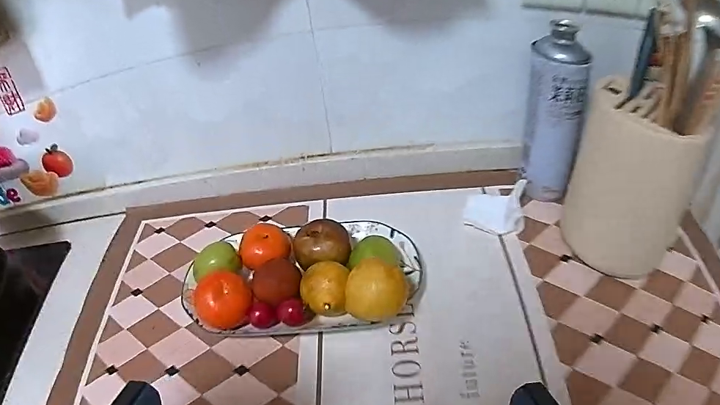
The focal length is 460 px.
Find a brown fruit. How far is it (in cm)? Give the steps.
Position in the image: (322, 240)
Edges: (292, 247), (350, 239)
Span in pixels = sqrt((350 - 292)**2 + (247 - 239)**2) = 59 px
Actual span ~ 6.4 cm
Depth = focal length * actual span / span in pixels = 460 * 6.4 / 59 = 49.9 cm
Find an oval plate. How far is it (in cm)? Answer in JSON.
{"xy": [350, 326], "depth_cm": 45.6}
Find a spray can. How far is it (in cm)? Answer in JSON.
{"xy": [558, 97], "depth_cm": 46.8}
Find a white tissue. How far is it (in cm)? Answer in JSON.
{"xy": [493, 213], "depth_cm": 56.0}
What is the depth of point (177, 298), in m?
0.547
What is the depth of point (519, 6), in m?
0.464
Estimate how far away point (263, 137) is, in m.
0.619
